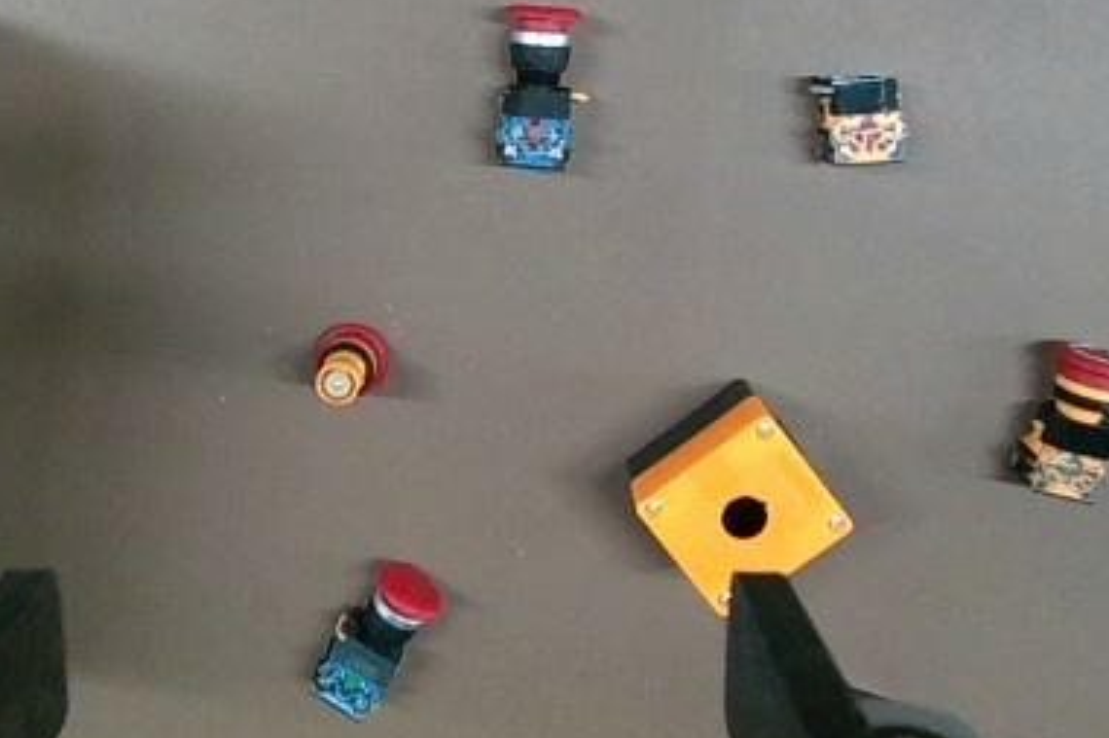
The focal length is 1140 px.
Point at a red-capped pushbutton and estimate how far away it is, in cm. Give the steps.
Location: (407, 596)
Edges: (377, 582), (440, 613)
Span in the image = √((440 - 377)² + (613 - 582)²) = 70 px
Real span ≈ 3.8 cm
Distance = focal length · real span / span in the image = 1140 · 3.8 / 70 = 61.9 cm
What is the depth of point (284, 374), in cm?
59.3
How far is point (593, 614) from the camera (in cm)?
60.7
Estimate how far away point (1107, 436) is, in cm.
55.5
